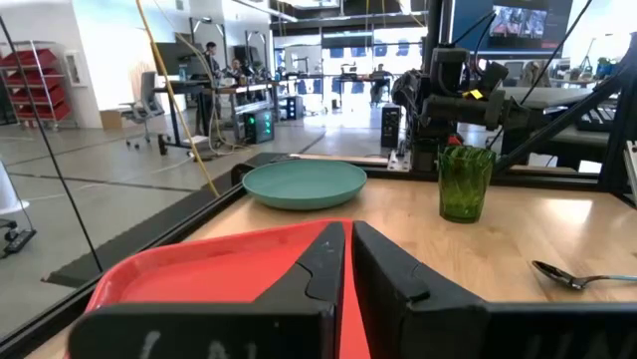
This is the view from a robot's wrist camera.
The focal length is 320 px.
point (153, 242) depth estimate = 46.8 centimeters
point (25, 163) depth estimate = 389.8 centimeters
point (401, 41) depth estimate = 466.8 centimeters
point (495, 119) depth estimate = 51.2 centimeters
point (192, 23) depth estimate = 456.6 centimeters
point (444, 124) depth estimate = 68.0 centimeters
